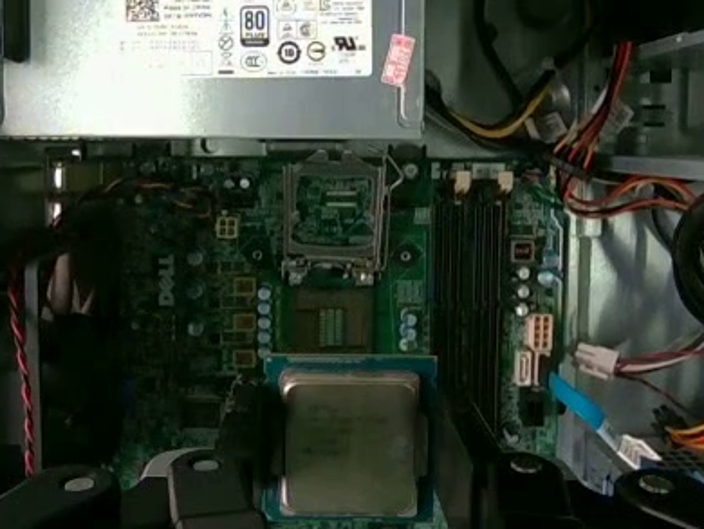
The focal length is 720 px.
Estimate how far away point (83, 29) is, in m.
0.22
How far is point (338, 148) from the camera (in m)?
0.36
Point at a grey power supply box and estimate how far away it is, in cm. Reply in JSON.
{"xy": [226, 4], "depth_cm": 21.6}
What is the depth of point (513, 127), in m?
0.31
